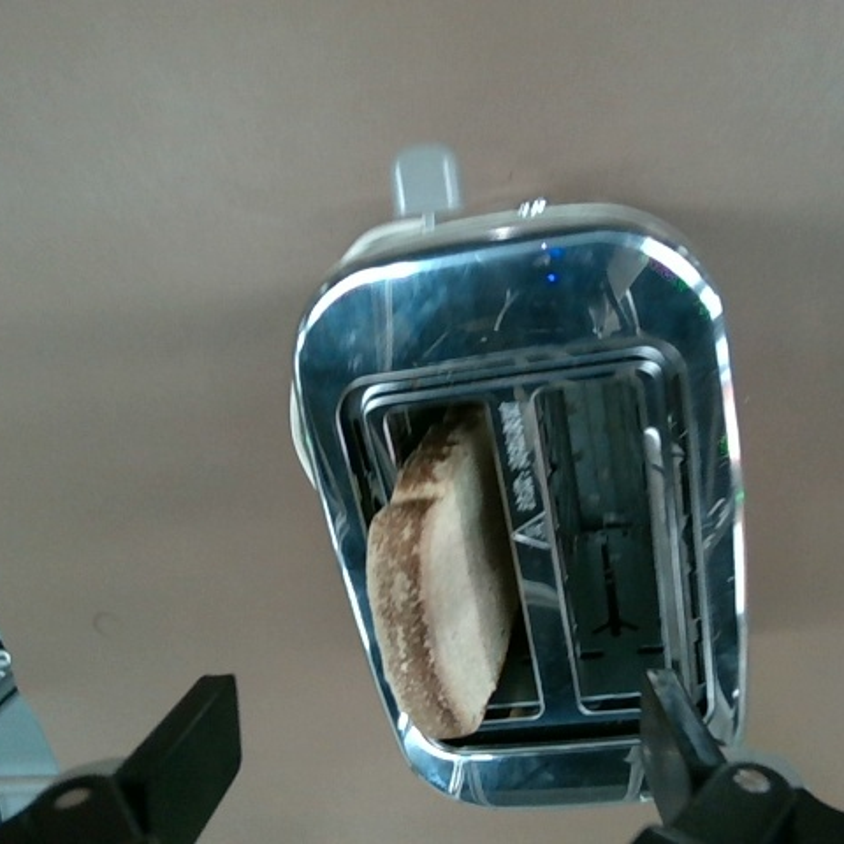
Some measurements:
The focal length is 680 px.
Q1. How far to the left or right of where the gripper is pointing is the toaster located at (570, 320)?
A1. Close to 3.7 centimeters to the right.

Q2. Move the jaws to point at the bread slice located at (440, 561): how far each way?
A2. Move the gripper 0.5 centimeters to the left and 1.3 centimeters up.

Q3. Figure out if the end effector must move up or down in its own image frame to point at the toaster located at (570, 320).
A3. Up, in the camera frame.

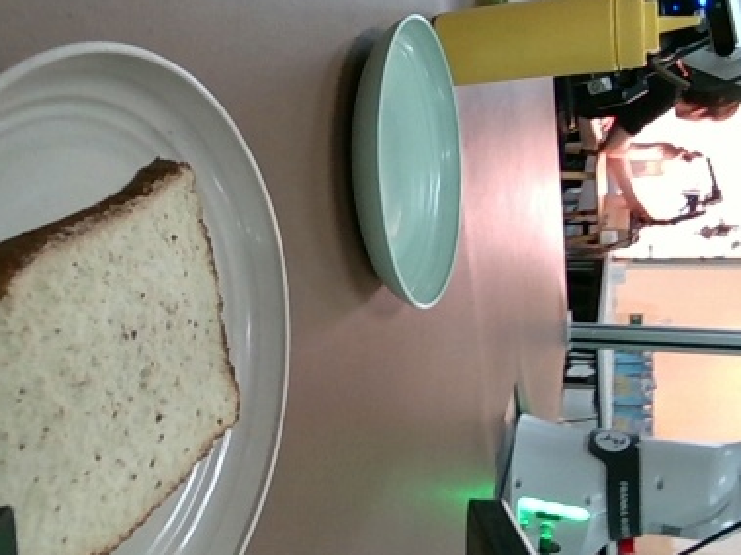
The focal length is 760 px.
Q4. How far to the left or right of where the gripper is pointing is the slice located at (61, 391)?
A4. Close to 5.6 centimeters to the left.

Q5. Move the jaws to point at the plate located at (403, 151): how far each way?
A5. Move the gripper 8.9 centimeters to the right and 8.7 centimeters up.

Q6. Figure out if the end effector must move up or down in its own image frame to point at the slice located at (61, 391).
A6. Up, in the camera frame.

